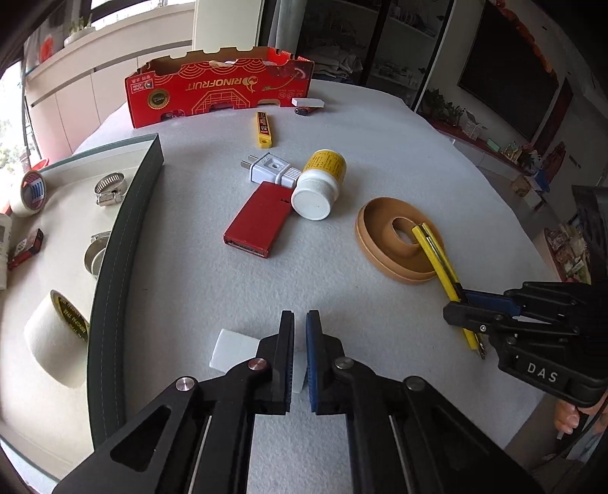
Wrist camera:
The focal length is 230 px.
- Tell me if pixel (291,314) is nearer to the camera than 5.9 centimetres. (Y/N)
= N
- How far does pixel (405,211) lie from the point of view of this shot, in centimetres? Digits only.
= 19.2
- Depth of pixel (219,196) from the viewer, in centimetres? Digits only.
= 18.5
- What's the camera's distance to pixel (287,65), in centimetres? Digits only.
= 26.3
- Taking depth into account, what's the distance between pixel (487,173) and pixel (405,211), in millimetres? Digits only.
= 2633
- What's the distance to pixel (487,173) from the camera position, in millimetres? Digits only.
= 1756
